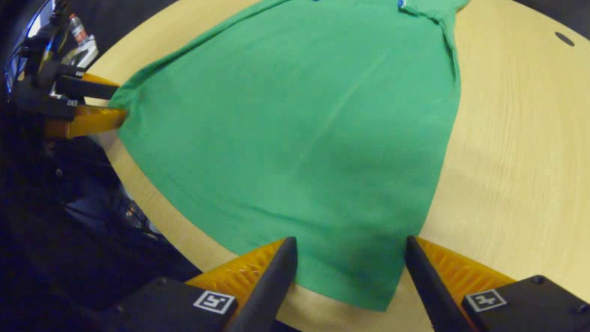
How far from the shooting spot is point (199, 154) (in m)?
0.213

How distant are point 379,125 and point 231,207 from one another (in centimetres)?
14.2

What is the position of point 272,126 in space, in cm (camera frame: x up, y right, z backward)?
(3.8, -2.0, -20.8)

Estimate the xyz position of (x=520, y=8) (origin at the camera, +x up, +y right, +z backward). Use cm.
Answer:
(41.7, 51.1, -23.9)

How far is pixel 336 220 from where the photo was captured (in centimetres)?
16.0

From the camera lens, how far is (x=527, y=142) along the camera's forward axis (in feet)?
0.462

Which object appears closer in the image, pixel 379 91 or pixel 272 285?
pixel 272 285

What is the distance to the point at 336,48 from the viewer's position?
0.787 ft

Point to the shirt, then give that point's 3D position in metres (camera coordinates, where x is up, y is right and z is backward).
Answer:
(317, 111), at (0.054, 0.019, -0.204)

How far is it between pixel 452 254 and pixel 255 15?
43.2cm

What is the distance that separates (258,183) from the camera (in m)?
0.187

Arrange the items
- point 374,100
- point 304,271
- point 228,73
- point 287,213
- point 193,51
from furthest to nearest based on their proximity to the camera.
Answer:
point 193,51
point 228,73
point 374,100
point 287,213
point 304,271

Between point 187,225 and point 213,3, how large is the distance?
0.541 m

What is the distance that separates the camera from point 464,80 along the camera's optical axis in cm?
18.6

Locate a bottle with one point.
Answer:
(76, 30)

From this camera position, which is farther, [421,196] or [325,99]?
[325,99]

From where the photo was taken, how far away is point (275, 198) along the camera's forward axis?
178 mm

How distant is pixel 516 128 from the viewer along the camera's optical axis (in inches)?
5.89

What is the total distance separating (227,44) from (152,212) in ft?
0.859
